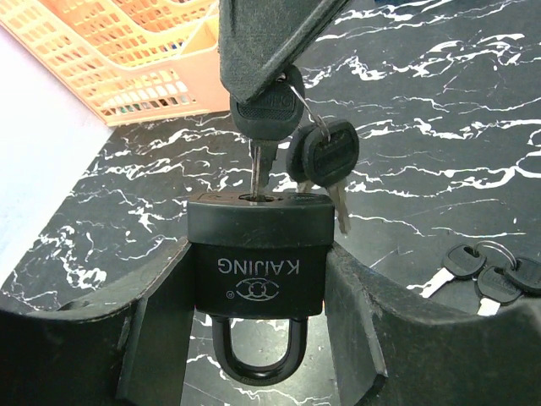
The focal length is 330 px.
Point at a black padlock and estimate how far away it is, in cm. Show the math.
Position in the image: (259, 251)
Opposite edges: (196, 288), (324, 289)
Size in the image = √((324 − 196)² + (289 − 288)²) = 128 px
Real size ≈ 5.0 cm
Distance from the camera = focal length × real size / size in the image = 330 × 5.0 / 128 = 12.9 cm
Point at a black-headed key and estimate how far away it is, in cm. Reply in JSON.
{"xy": [525, 277], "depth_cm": 18.9}
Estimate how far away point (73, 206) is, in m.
0.49
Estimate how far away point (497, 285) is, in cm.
19.7
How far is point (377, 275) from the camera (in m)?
0.10
